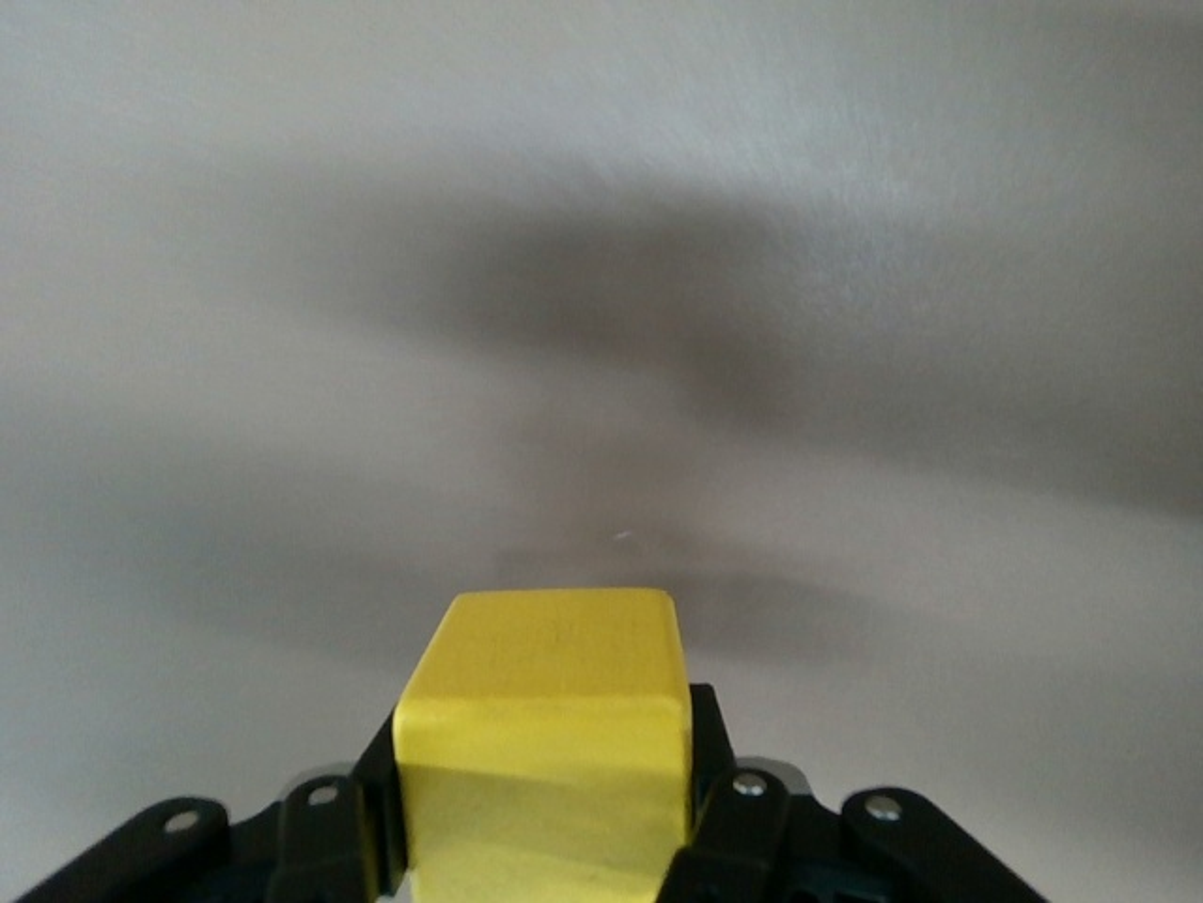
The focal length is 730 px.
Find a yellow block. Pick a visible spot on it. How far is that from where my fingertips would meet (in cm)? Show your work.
Where the fingertips would meet: at (558, 719), depth ≈ 16.4 cm
Yellow block: at (540, 723), depth ≈ 11.9 cm
Forward = object depth − fingertip depth = 11.9 − 16.4 = -4.5 cm
Right of the fingertips ≈ 0.0 cm
Down from the fingertips ≈ -1.6 cm
Total distance = √(forward² + right² + down²) = √((-4.5)² + 0.0² + (-1.6)²) = 4.8 cm
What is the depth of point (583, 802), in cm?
12.0
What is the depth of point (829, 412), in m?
0.18
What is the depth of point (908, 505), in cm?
18.2
